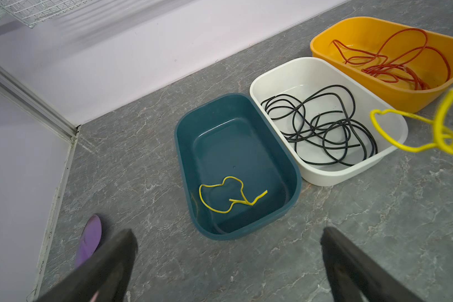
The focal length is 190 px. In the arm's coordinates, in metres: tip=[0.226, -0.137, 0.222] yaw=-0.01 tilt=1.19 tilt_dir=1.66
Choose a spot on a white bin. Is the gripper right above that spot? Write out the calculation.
White bin: at (297, 78)
Spot straight below the gripper: (261, 283)
Offset right in the image ≈ 0.134 m
Offset up in the image ≈ 0.343 m
Image right, in the arm's axes = (cos(yaw), sin(yaw)) = (cos(-0.01), sin(-0.01)) = (1.000, -0.010)
Image up, in the arm's axes = (-sin(yaw), cos(yaw)) = (0.010, 1.000)
Move = offset right × image right + offset up × image up = 0.134 × (1.000, -0.010) + 0.343 × (0.010, 1.000) = (0.137, 0.342) m
Goal = tip + move = (0.226, -0.137) + (0.137, 0.342) = (0.363, 0.205) m
Distance to move = √(0.137² + 0.342²) = 0.368 m
Lined up (within 0.02 m)? 0.368 ≥ 0.02, so no
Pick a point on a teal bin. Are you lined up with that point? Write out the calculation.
Teal bin: at (227, 141)
Spot straight below the gripper: (261, 283)
Offset right in the image ≈ -0.038 m
Offset up in the image ≈ 0.229 m
Image right, in the arm's axes = (cos(yaw), sin(yaw)) = (cos(-0.01), sin(-0.01)) = (1.000, -0.010)
Image up, in the arm's axes = (-sin(yaw), cos(yaw)) = (0.010, 1.000)
Move = offset right × image right + offset up × image up = -0.038 × (1.000, -0.010) + 0.229 × (0.010, 1.000) = (-0.036, 0.229) m
Goal = tip + move = (0.226, -0.137) + (-0.036, 0.229) = (0.190, 0.092) m
Distance to move = √((-0.036)² + 0.229²) = 0.232 m
Lined up (within 0.02 m)? 0.232 ≥ 0.02, so no
